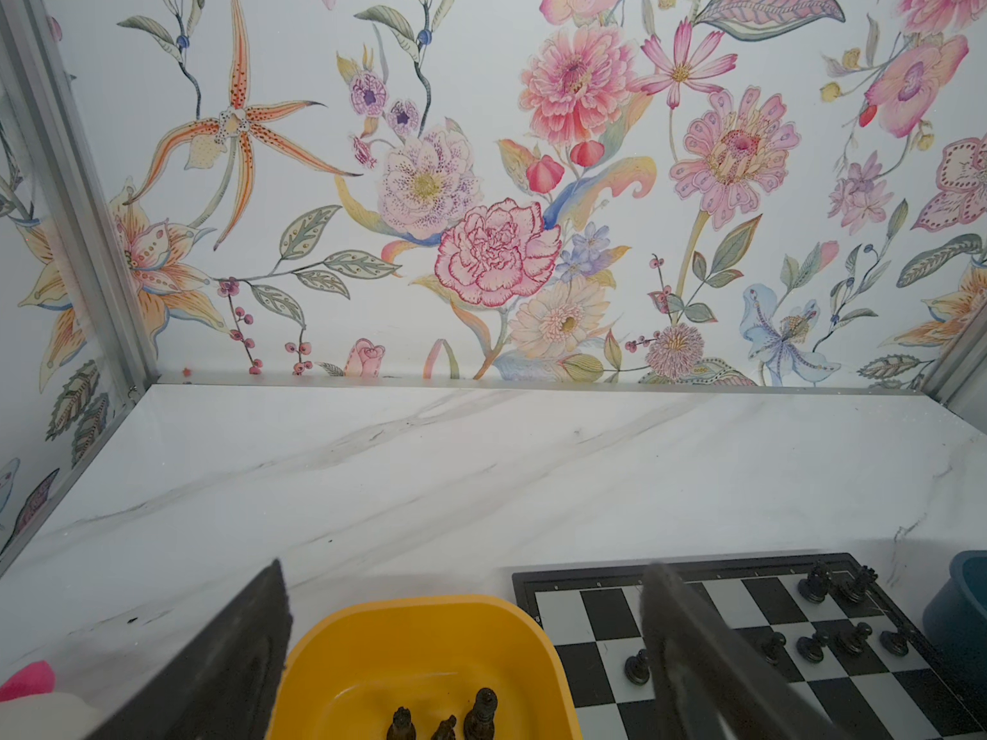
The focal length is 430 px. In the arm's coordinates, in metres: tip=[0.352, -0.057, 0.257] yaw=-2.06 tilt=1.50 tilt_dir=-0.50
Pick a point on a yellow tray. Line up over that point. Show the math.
Yellow tray: pixel (414, 653)
Spot straight below the gripper: below the picture
Gap right in the picture: about -0.009 m
Gap up in the picture: about 0.097 m
Picture right, in the arm's axes = (cos(yaw), sin(yaw)) = (cos(-2.06), sin(-2.06)) = (-0.470, -0.883)
Picture up, in the arm's axes = (-sin(yaw), cos(yaw)) = (0.883, -0.470)
Move = gap right * picture right + gap up * picture up = -0.009 * (-0.470, -0.883) + 0.097 * (0.883, -0.470) = (0.090, -0.038) m
Target = tip + move = (0.352, -0.057) + (0.090, -0.038) = (0.442, -0.095) m
Distance to move = sqrt(0.090^2 + (-0.038)^2) = 0.098 m
Already lined up (within 0.02 m)? 0.098 >= 0.02, so no
